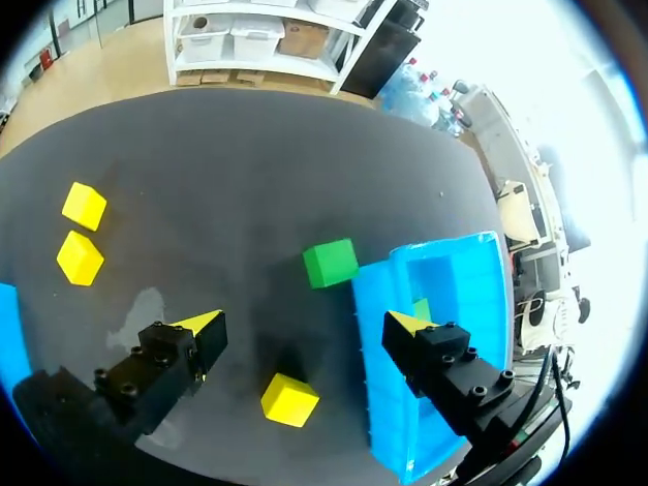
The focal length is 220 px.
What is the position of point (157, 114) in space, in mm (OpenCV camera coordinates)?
(-174, -136, 150)

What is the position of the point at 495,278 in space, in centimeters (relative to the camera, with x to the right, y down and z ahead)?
(19.2, 4.1, 18.6)

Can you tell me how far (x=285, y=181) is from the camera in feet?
0.613

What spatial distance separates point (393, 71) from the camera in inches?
44.10

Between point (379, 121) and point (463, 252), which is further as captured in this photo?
point (379, 121)

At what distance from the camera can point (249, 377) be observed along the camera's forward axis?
0.139 meters

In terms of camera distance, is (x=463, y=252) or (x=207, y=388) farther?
(x=463, y=252)

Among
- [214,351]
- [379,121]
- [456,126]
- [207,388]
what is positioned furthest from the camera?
[456,126]

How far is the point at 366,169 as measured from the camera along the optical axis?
0.225m

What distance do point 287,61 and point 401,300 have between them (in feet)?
4.849

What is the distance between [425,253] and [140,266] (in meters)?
0.209

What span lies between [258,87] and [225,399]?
4.849 ft

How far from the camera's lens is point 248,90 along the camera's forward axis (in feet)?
0.640

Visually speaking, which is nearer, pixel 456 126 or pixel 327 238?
pixel 327 238

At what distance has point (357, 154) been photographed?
0.738 feet

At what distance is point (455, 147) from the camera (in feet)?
1.079

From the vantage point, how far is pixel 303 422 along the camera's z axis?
0.117 metres

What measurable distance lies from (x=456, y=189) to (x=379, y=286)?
249 millimetres

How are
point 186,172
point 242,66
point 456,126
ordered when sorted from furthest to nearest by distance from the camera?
1. point 456,126
2. point 242,66
3. point 186,172

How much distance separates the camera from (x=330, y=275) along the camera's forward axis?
0.500 feet

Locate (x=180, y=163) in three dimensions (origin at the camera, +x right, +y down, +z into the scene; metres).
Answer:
(-0.126, -0.070, 0.153)

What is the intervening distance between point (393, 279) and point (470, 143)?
282.4 centimetres

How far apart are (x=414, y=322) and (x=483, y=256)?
7.10 inches
